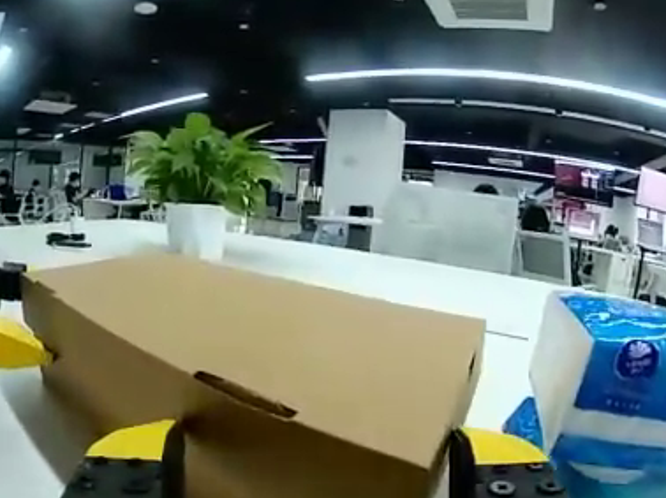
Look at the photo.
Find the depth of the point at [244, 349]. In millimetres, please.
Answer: approximately 136 mm
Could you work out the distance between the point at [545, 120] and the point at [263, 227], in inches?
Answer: approximately 184.2 in
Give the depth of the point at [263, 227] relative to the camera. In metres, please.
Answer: approximately 5.744 m
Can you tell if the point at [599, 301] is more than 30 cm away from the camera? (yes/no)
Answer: no
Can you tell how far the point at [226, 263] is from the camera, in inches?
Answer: approximately 32.0 in
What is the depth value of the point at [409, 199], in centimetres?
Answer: approximately 128.1 cm
